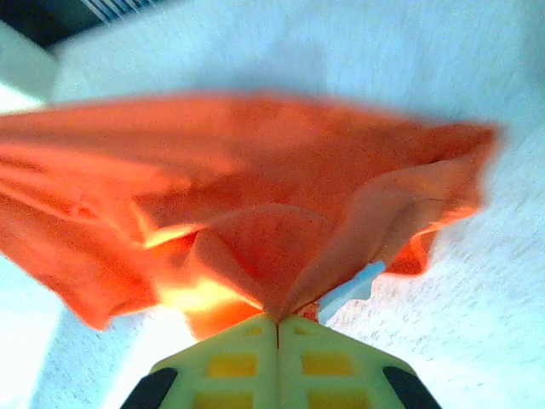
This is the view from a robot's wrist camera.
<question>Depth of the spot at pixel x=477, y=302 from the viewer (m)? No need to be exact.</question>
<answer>~0.27 m.</answer>
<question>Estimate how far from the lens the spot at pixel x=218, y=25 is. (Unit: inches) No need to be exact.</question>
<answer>~18 in.</answer>
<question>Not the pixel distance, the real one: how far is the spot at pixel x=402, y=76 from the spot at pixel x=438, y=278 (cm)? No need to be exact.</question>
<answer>~20 cm.</answer>
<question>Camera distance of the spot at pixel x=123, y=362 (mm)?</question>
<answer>~397 mm.</answer>
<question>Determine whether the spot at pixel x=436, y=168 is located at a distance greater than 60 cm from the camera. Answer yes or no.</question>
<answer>No.</answer>
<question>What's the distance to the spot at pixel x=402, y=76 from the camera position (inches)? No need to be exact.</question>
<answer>~13 in.</answer>
